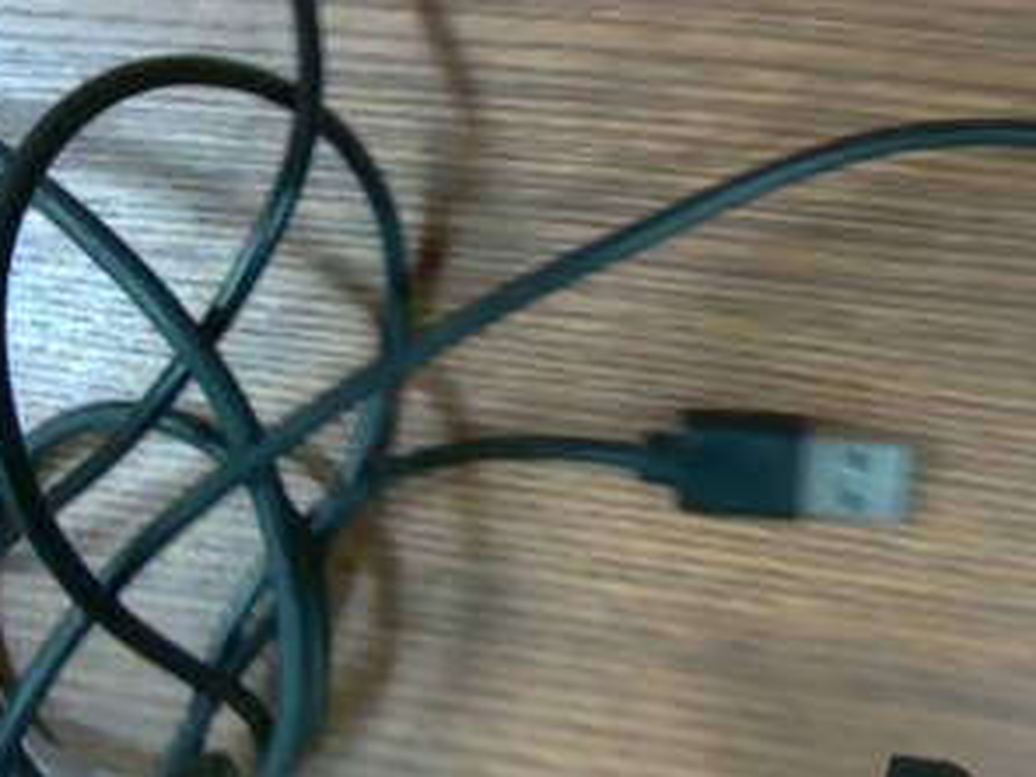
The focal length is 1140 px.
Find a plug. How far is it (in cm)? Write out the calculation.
Position in the image: (757, 467)
Edge pixels: (662, 460), (910, 473)
Apparent span = √((910 − 662)² + (473 − 460)²) = 248 px
Real span ≈ 3.4 cm
Distance = focal length × real span ÷ apparent span = 1140 × 3.4 ÷ 248 = 15.6 cm
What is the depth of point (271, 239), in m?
0.159
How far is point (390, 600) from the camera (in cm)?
16.4
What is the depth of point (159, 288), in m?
0.143
